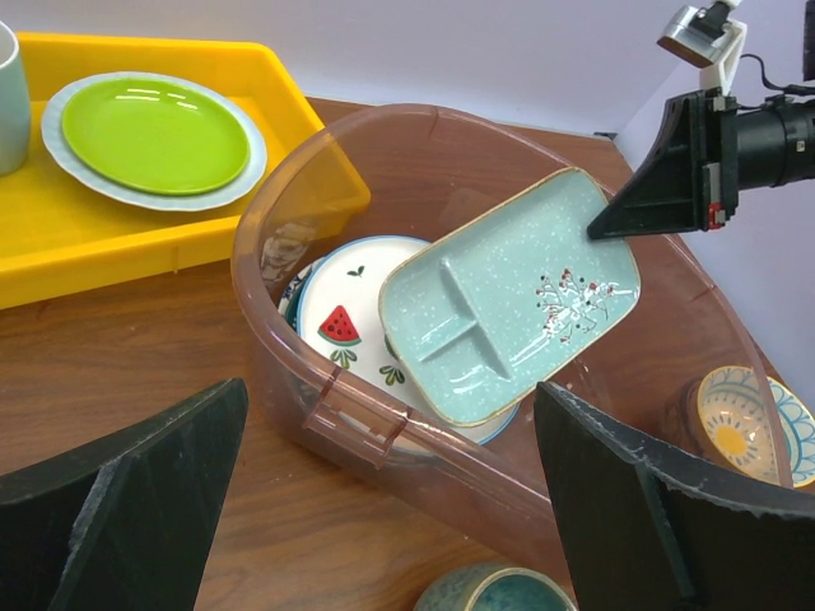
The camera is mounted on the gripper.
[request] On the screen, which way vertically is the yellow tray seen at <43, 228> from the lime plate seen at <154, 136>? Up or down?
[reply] down
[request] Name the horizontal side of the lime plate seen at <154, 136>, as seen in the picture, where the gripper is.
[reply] right
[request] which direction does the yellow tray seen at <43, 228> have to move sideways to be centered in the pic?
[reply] right
